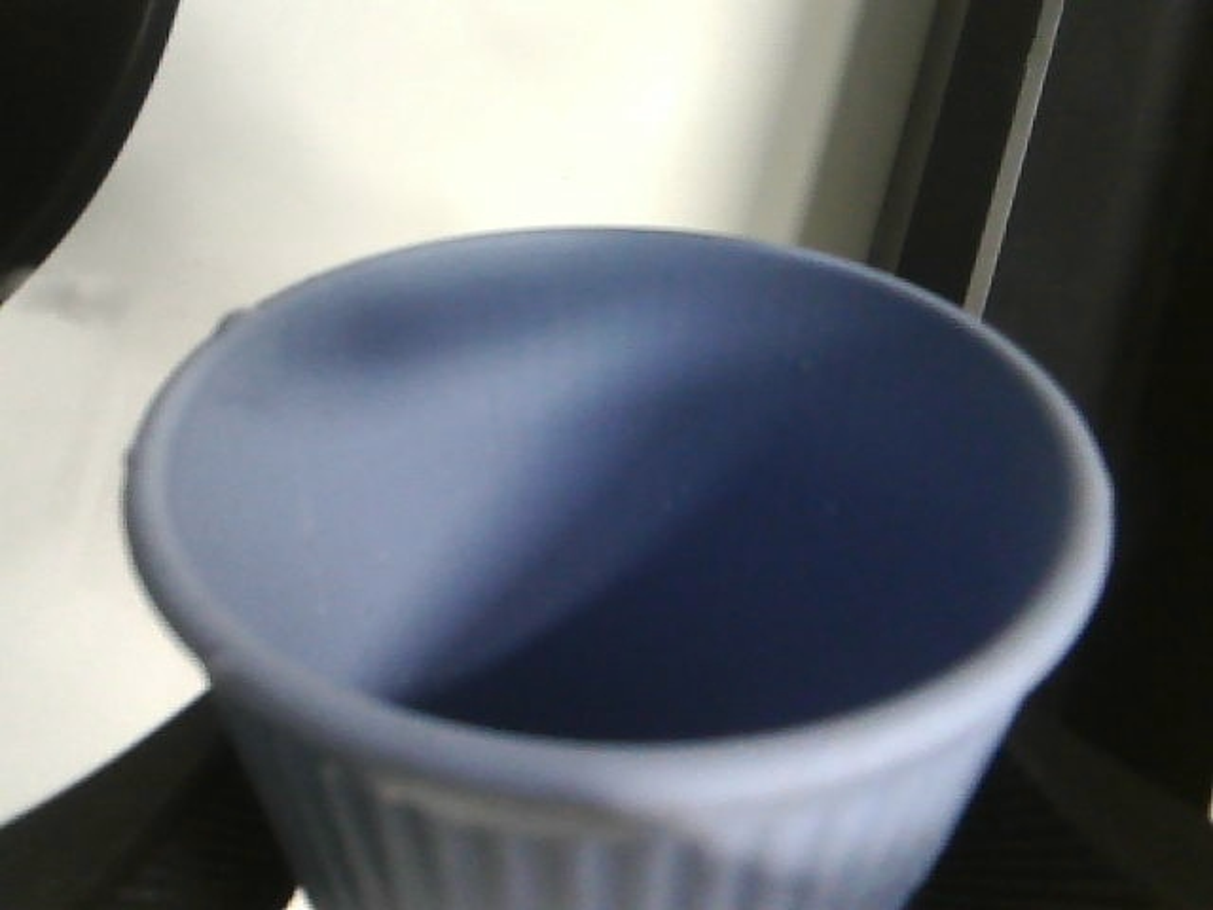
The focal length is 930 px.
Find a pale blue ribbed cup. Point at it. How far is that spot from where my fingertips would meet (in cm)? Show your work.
Where the fingertips would meet: pixel (624, 689), depth ≈ 11.7 cm
Pale blue ribbed cup: pixel (603, 569), depth ≈ 13.3 cm
Ahead = object depth − fingertip depth = 13.3 − 11.7 = 1.6 cm
Right of the fingertips ≈ -0.3 cm
Down from the fingertips ≈ -1.2 cm
Total distance = √(ahead² + right² + down²) = √(1.6² + (-0.3)² + (-1.2)²) = 2.0 cm
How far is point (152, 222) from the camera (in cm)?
34.4
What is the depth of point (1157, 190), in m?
0.299
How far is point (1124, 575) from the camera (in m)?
0.307
